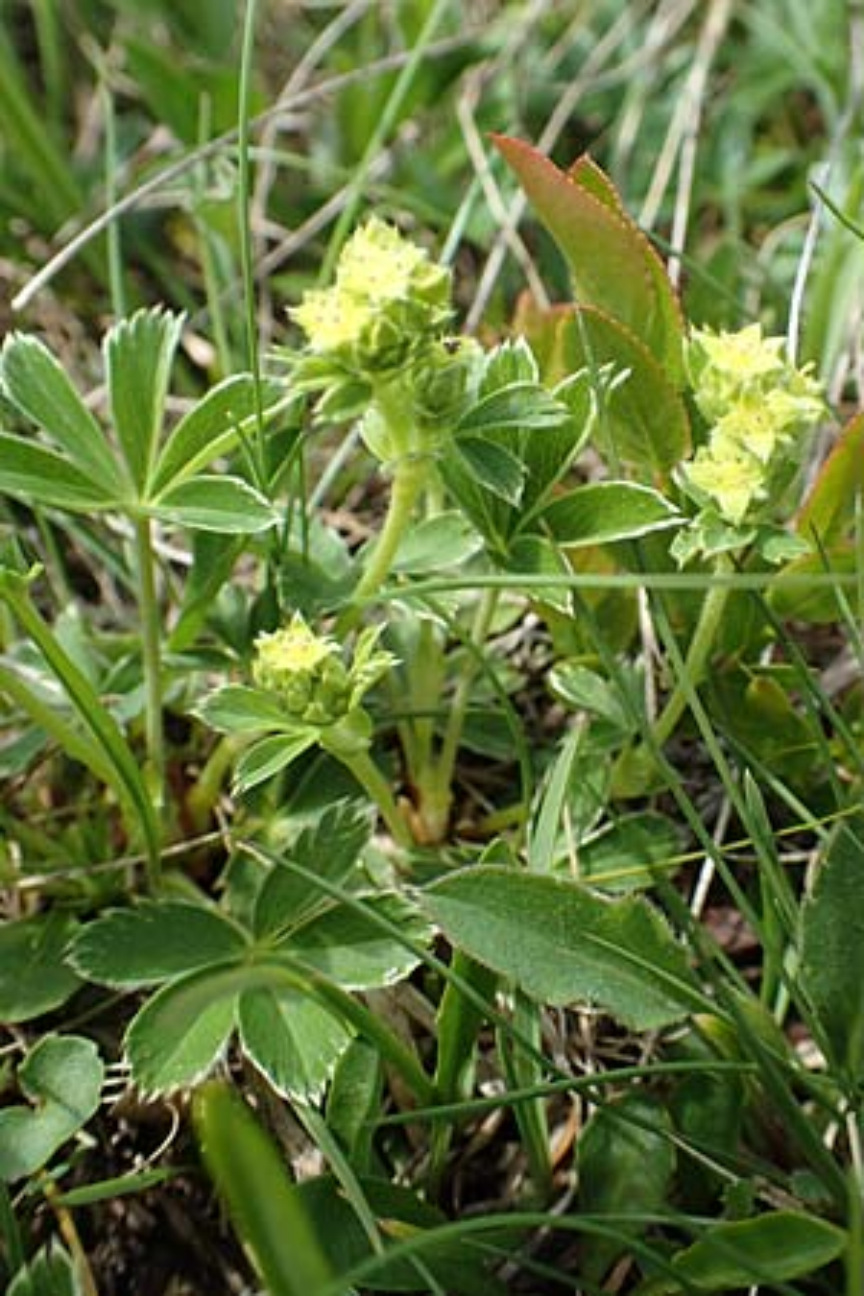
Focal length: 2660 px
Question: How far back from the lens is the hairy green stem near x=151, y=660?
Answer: 196 millimetres

